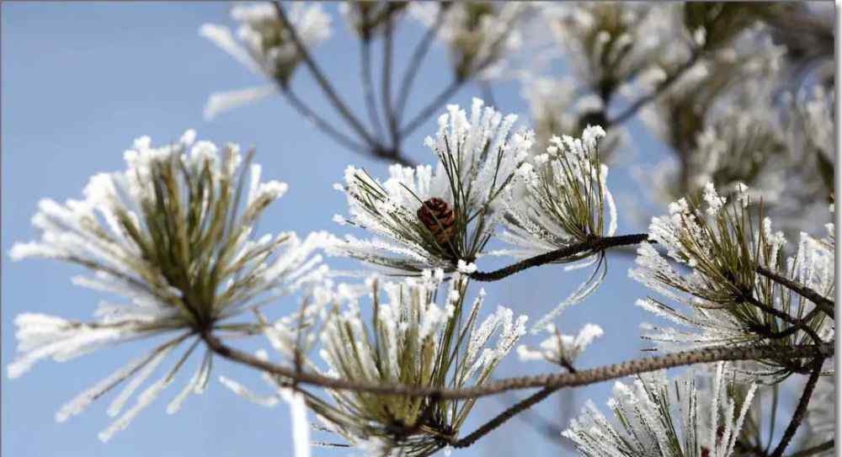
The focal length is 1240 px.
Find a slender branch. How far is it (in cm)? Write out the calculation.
Pixel: (535, 381)
Edge pixels: (222, 356), (828, 356)
Size in pixels = 828 − 222 = 606 px
True size ≈ 34.0 cm
Depth = focal length × true size / size in pixels = 1240 × 34.0 / 606 = 69.6 cm
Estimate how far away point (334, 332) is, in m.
0.690
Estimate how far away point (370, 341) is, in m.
0.710
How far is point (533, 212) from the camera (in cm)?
80.7
